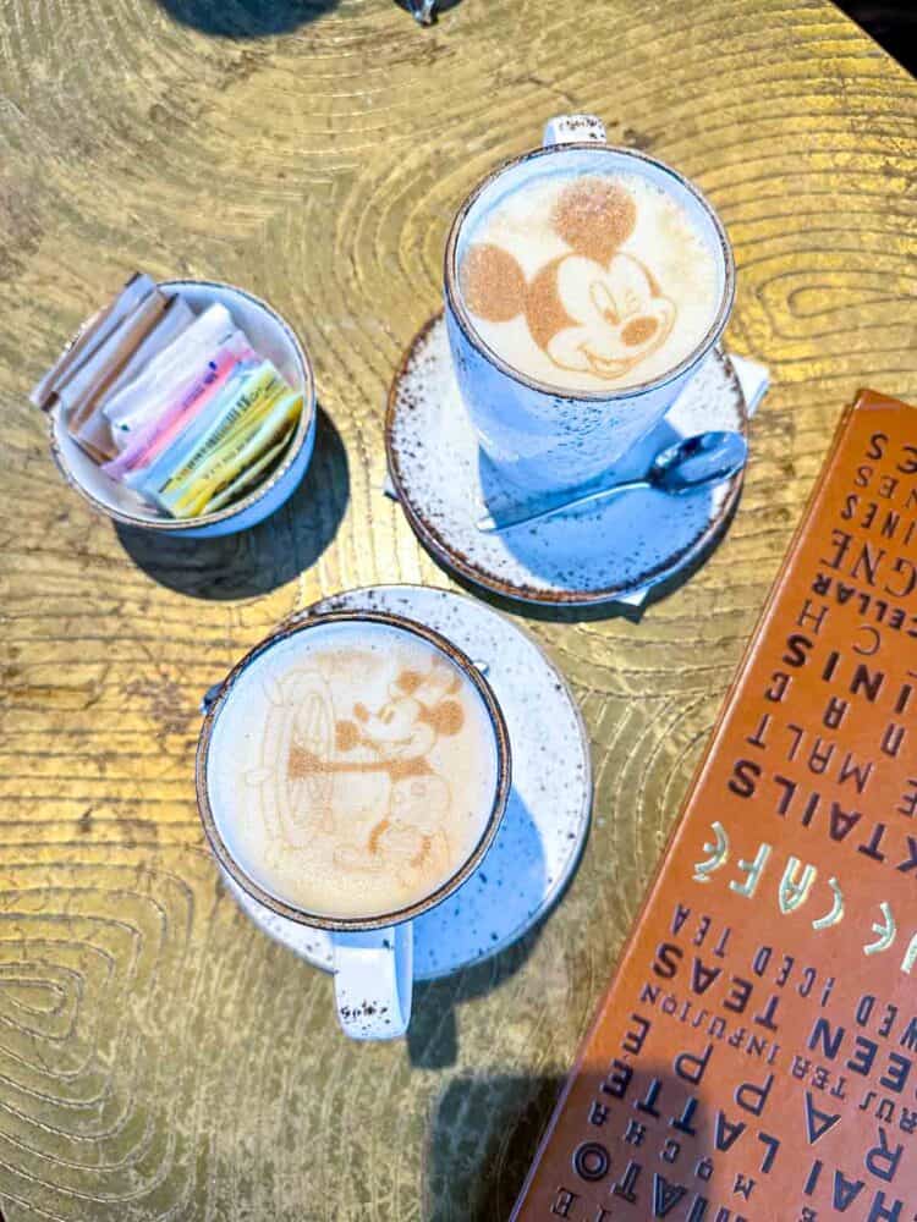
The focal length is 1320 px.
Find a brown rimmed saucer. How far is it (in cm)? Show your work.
Pixel: (561, 539)
Endpoints: (388, 461), (728, 522)
Size in the image = sqrt((728 - 388)**2 + (522 - 461)**2) = 345 px
Physical size ~ 12.4 cm
Depth = focal length * physical size / size in the image = 1320 * 12.4 / 345 = 47.4 cm
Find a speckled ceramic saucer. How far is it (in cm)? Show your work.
Pixel: (528, 809)
Endpoints: (462, 967), (510, 622)
Size in the image = sqrt((510 - 462)**2 + (967 - 622)**2) = 348 px
Physical size ~ 12.2 cm
Depth = focal length * physical size / size in the image = 1320 * 12.2 / 348 = 46.3 cm
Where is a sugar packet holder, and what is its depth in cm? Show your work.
Pixel: (262, 488)
Endpoints: (76, 490), (306, 353)
Size in the image = sqrt((306 - 76)**2 + (490 - 353)**2) = 268 px
Physical size ~ 9.6 cm
Depth = focal length * physical size / size in the image = 1320 * 9.6 / 268 = 47.3 cm
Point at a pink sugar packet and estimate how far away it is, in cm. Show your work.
Pixel: (181, 408)
Endpoints: (114, 478), (247, 340)
Size in the image = sqrt((247 - 114)**2 + (478 - 340)**2) = 192 px
Physical size ~ 6.9 cm
Depth = focal length * physical size / size in the image = 1320 * 6.9 / 192 = 47.4 cm
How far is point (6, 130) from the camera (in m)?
0.521
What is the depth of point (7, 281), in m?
0.511
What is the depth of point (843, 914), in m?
0.445
